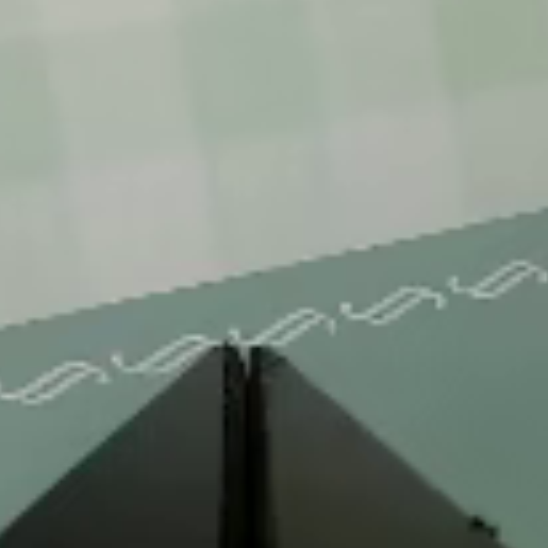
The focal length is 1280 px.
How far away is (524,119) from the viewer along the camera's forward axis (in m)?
0.400

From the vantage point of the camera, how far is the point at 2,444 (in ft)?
1.201

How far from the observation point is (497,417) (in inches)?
15.85

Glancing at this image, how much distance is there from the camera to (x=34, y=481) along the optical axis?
369mm

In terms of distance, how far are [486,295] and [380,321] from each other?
3.6cm

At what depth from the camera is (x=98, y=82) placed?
36.6 cm

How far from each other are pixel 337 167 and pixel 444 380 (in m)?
0.074

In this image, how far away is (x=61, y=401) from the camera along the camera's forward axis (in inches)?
14.55

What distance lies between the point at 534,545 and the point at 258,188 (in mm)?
143

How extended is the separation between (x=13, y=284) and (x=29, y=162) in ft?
0.115

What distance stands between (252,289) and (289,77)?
6.5 centimetres

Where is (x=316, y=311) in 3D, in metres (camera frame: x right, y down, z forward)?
(0.013, 0.011, 0.387)

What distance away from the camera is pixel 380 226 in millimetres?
390

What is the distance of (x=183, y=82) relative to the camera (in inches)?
14.67

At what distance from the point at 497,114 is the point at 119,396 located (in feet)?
0.475

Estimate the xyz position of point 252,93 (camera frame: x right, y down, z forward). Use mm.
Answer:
(-6, -54, 378)

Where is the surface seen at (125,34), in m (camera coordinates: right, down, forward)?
(-0.043, -0.070, 0.367)

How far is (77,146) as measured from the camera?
36.6cm
